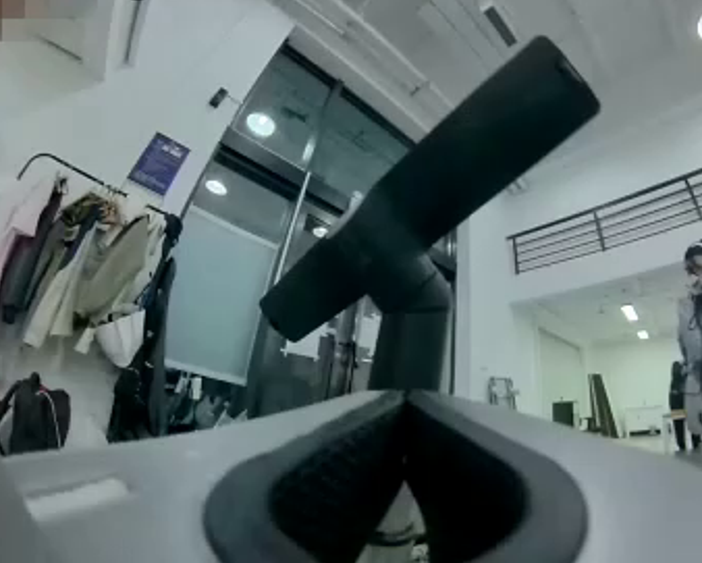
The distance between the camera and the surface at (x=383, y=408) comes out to 0.3 ft.
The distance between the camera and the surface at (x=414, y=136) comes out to 12.1 ft.
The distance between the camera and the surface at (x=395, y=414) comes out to 0.3 ft.
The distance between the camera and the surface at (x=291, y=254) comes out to 9.3 ft.
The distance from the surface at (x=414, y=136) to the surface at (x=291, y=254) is 7.5 ft.
